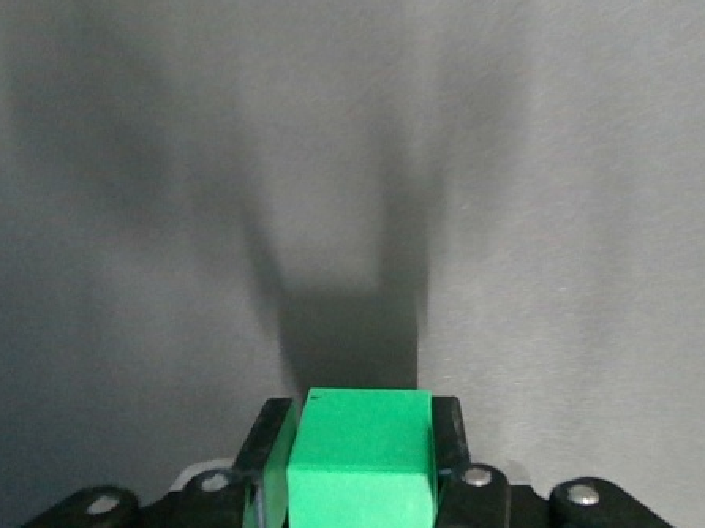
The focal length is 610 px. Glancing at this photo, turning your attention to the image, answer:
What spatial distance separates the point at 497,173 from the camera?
0.548 feet

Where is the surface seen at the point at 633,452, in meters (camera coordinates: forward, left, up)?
(0.192, -0.090, -0.060)

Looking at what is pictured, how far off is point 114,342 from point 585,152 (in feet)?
0.497

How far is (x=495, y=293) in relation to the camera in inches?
7.04

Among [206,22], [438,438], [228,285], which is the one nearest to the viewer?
[438,438]

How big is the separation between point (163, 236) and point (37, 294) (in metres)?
0.045

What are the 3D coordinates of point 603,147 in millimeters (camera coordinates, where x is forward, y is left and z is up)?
(162, -69, 32)

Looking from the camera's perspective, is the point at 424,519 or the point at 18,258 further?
the point at 18,258

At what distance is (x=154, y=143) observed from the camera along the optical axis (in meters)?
0.174

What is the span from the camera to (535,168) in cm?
16.5

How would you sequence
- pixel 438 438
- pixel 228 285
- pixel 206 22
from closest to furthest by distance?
pixel 438 438, pixel 206 22, pixel 228 285

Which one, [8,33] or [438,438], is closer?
[438,438]

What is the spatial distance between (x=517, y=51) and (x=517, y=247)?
0.054 metres

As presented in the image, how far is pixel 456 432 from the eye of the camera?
14.0 cm

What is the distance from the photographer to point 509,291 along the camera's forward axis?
0.585ft

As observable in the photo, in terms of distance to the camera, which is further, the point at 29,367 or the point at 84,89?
the point at 29,367

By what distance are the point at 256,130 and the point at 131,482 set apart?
0.417 feet

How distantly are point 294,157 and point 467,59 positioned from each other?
5.4cm

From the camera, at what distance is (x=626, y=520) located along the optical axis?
102 millimetres

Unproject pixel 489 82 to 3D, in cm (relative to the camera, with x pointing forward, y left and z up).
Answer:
(15.9, -3.7, 4.8)

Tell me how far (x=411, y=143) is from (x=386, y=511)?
9.3cm

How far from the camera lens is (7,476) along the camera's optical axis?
0.217 meters

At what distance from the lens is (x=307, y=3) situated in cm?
15.8
